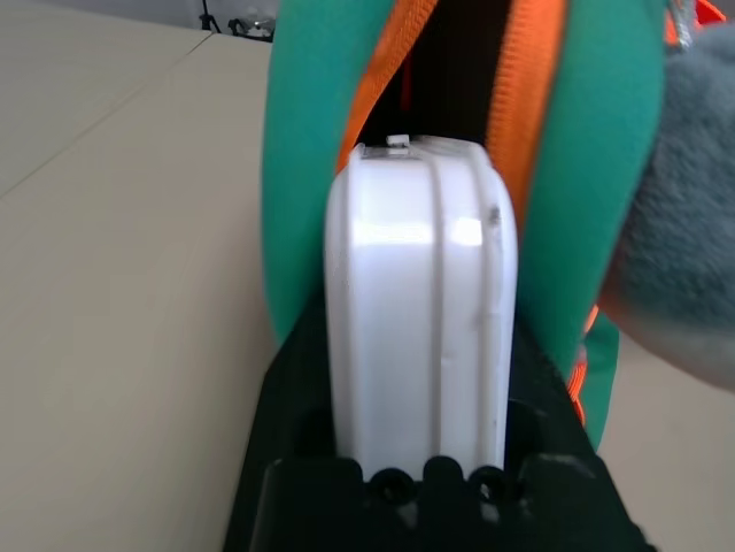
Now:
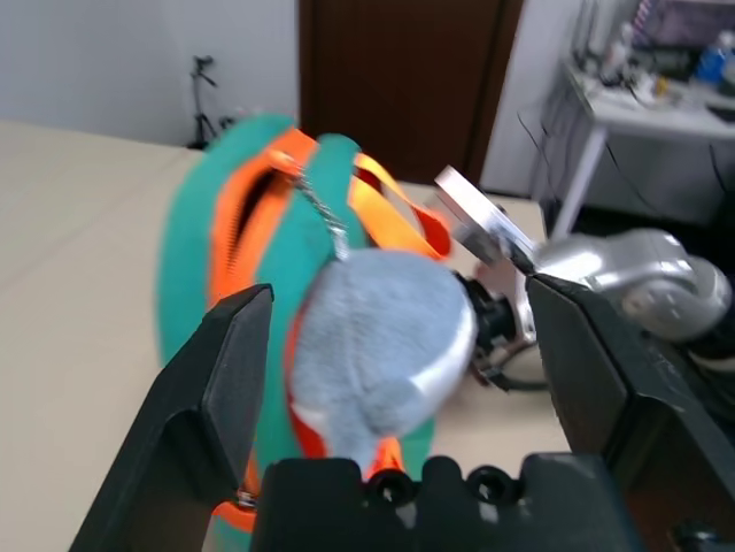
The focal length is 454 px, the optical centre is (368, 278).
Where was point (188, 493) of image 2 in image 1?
on the gripper
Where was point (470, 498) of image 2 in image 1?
on the gripper
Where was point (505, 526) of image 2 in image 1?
on the gripper
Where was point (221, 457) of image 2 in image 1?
on the gripper
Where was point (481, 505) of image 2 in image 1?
on the gripper
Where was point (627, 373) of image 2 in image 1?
on the gripper
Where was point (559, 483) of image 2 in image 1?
on the gripper
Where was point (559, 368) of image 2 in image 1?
on the gripper
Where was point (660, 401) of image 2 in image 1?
on the gripper
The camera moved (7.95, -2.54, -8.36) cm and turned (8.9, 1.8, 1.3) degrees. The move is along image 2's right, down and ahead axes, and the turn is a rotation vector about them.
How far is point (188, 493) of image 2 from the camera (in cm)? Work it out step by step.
In image 1: it moves with the camera, so can't triangulate
Estimated depth: about 8.2 cm
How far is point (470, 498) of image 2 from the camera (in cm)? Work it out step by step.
In image 1: it moves with the camera, so can't triangulate
Estimated depth: about 6.4 cm
